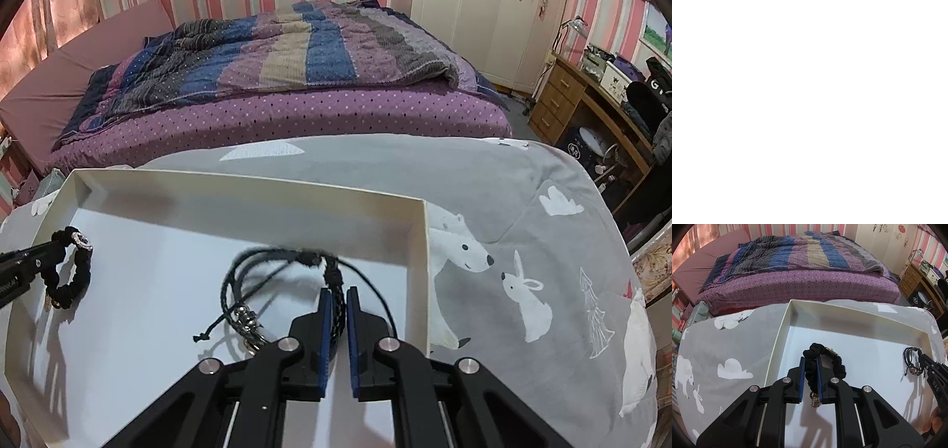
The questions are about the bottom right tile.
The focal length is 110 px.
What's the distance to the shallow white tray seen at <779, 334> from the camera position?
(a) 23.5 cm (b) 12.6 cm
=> (b)
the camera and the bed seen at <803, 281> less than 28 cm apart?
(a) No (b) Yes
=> (a)
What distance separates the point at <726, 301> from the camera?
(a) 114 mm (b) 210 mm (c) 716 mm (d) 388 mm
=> (c)
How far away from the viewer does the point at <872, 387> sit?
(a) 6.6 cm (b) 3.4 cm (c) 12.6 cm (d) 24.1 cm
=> (c)
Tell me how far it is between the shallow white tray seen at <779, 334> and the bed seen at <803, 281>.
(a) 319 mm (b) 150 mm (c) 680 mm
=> (c)
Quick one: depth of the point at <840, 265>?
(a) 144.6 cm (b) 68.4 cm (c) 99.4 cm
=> (b)
